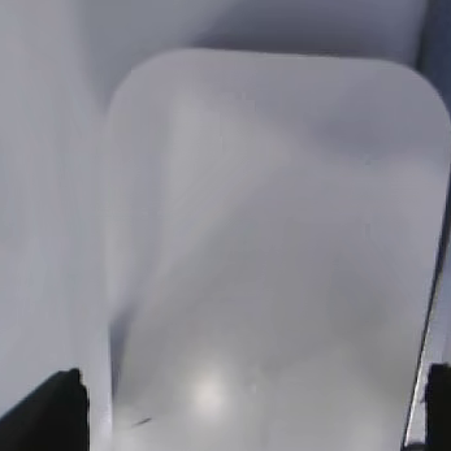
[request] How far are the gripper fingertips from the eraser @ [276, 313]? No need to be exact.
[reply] 2 centimeters
